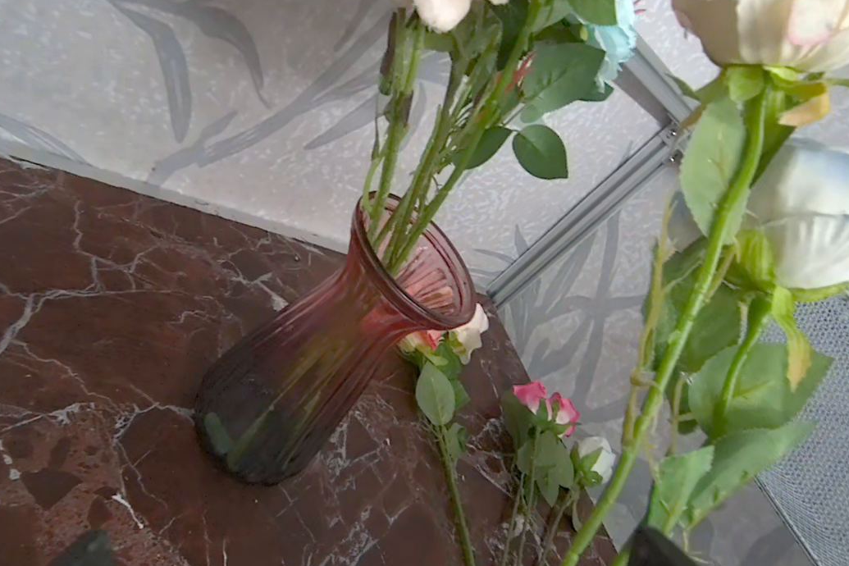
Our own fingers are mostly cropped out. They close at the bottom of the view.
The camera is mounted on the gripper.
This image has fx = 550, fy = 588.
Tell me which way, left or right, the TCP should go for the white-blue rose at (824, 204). right
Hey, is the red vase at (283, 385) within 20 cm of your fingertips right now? no
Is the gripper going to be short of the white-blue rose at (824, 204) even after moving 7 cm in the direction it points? yes
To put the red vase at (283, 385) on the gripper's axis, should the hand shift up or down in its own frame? down
